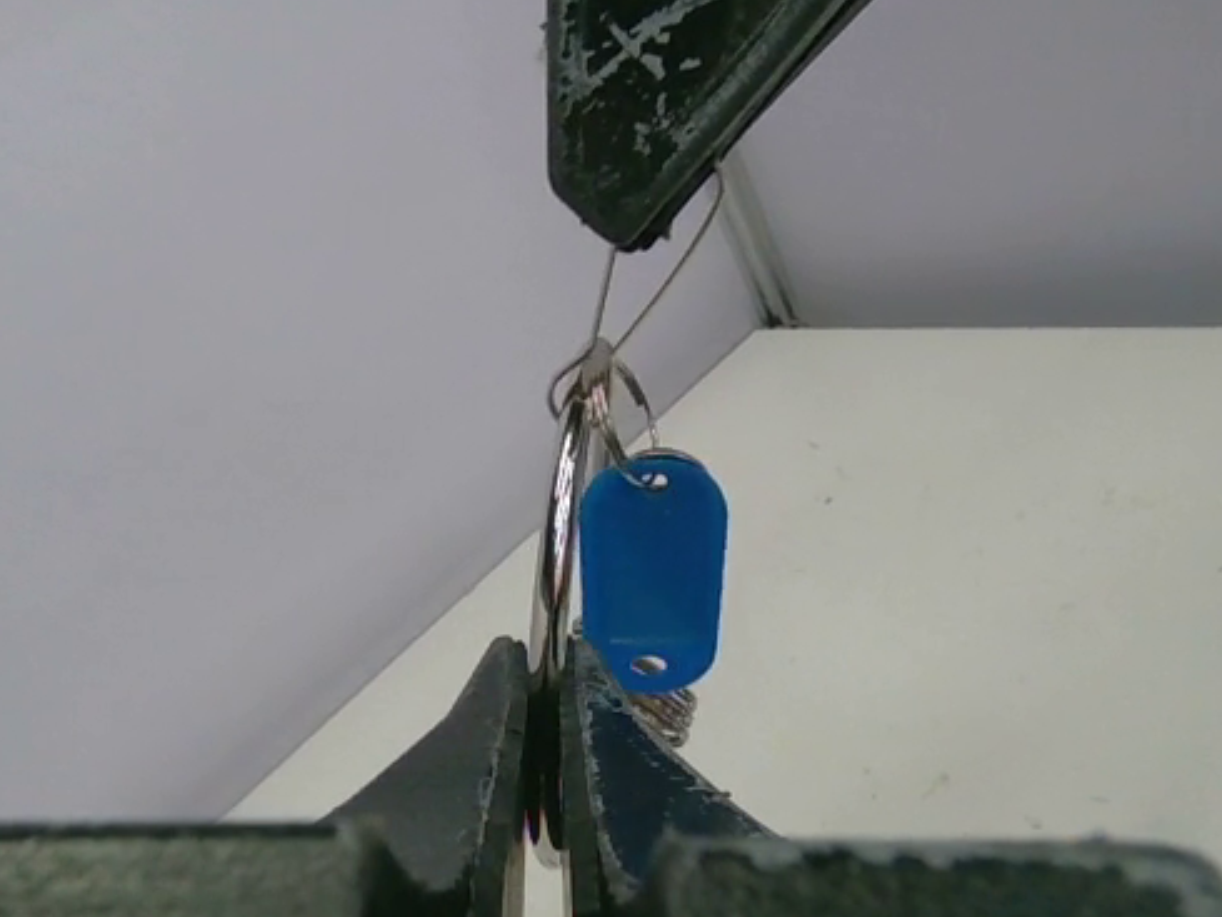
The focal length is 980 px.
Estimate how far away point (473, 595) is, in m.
0.844
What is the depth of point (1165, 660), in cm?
47.2
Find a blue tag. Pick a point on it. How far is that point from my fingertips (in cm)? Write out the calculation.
Where the fingertips would meet: at (554, 658), depth ≈ 14.9 cm
Blue tag: at (655, 523), depth ≈ 14.7 cm
Forward = object depth - fingertip depth = 14.7 - 14.9 = -0.2 cm
Right of the fingertips ≈ 1.5 cm
Down from the fingertips ≈ -2.0 cm
Straight-line distance = √(forward² + right² + down²) = √((-0.2)² + 1.5² + (-2.0)²) = 2.5 cm
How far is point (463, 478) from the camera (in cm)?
86.1
